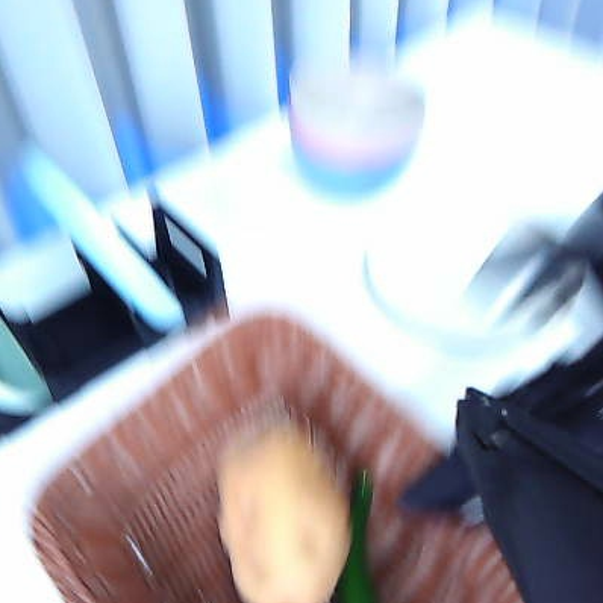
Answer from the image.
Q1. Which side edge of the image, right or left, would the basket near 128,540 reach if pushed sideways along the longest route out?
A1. right

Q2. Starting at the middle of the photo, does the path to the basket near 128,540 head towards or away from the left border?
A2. towards

